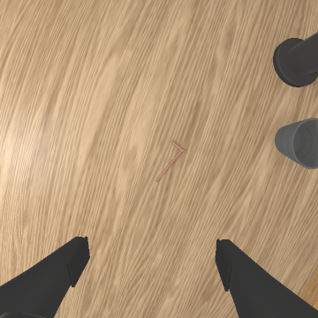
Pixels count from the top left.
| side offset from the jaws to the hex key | right by 0.7 inches |
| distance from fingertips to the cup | 14.4 inches |
